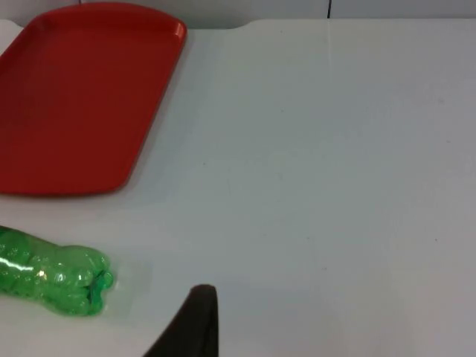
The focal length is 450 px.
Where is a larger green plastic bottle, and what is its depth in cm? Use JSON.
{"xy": [67, 278], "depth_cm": 39.0}
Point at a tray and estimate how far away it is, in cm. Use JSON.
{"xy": [86, 71], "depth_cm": 65.4}
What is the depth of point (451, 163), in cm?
51.5
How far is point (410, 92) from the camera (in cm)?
59.7
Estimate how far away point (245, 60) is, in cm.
66.0
